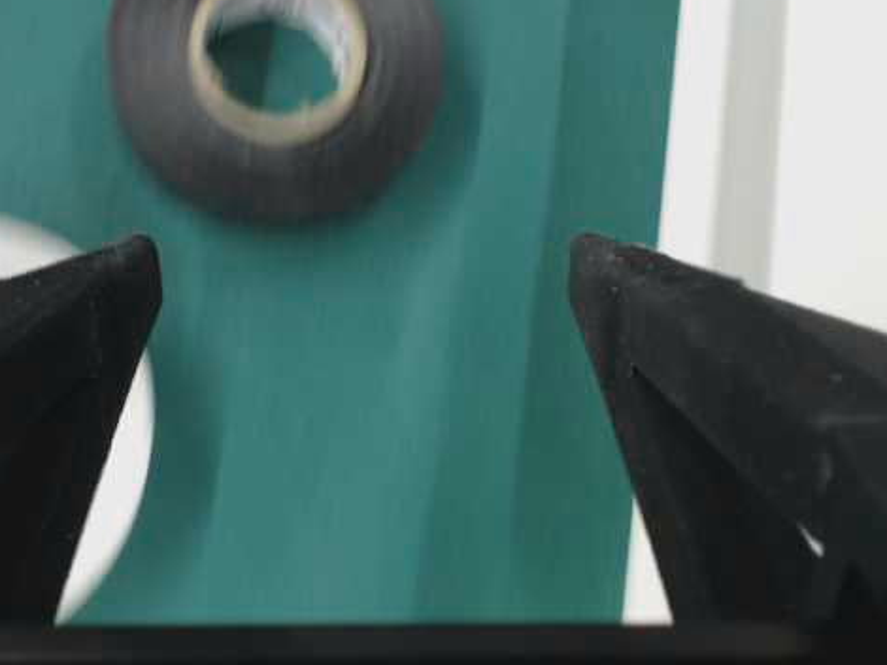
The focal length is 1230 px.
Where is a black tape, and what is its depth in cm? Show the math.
Position in the image: (233, 174)
Endpoints: (112, 58), (442, 58)
Apparent size = 442 - 112 = 330 px
True size ≈ 6.9 cm
Distance = focal length · true size / apparent size = 1230 · 6.9 / 330 = 25.7 cm
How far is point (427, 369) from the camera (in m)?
0.266
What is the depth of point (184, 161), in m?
0.249
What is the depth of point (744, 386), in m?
0.098
